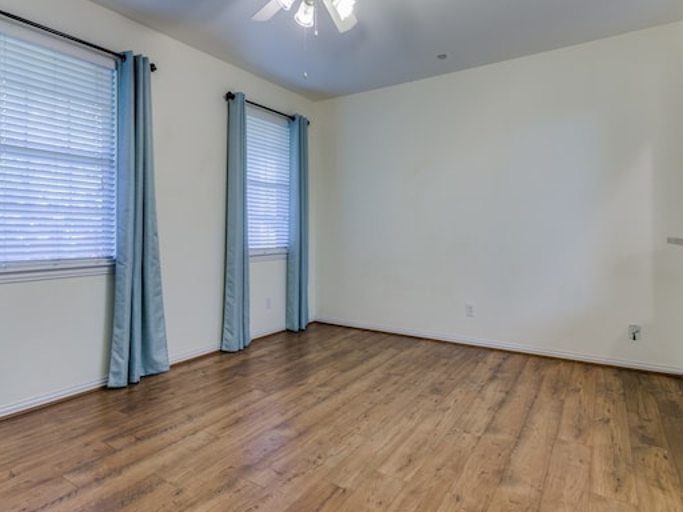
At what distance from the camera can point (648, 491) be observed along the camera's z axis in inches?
73.6

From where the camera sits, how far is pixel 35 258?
8.40 ft

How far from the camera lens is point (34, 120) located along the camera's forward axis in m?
2.50

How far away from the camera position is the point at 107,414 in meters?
2.58

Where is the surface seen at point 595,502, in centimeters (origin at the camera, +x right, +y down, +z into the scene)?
(107, 103, 181)

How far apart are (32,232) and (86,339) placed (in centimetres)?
80

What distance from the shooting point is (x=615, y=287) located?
3.37 metres

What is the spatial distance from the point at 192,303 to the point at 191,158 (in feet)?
4.12

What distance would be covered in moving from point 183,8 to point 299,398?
2844mm

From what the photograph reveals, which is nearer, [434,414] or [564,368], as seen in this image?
[434,414]

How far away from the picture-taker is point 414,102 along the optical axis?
13.9 feet

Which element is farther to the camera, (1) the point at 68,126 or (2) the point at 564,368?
(2) the point at 564,368

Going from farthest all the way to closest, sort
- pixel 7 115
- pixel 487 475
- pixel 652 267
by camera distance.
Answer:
pixel 652 267
pixel 7 115
pixel 487 475

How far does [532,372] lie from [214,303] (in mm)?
2770

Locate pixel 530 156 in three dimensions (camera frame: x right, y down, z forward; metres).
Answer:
(1.70, -0.90, 3.67)

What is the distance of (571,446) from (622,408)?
71cm

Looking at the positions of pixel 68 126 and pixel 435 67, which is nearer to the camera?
pixel 68 126

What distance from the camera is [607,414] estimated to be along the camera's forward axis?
261 centimetres

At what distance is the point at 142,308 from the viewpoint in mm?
3083

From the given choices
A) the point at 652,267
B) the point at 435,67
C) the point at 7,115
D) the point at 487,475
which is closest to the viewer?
the point at 487,475

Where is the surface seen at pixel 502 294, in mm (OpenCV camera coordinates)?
(1499, 345, 3877)

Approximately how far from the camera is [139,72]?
9.63 feet

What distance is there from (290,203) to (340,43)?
1.80 meters
